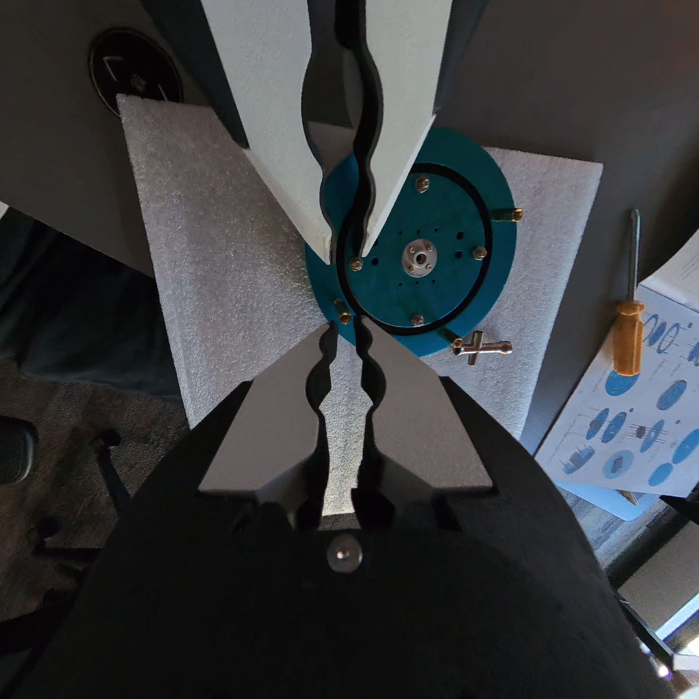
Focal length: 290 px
Checking point [349, 428] against point [688, 564], the one with less depth is point [349, 428].
The picture puts point [187, 327] at a depth of 17cm.
Point [661, 612] sits 201cm from the camera.
Of point [304, 358] and point [307, 112], the one nearer the lens is point [304, 358].
The direct distance between point [349, 428] and point [307, 112] works out to 20cm.
Point [113, 383] appears at a camera distance of 30cm.
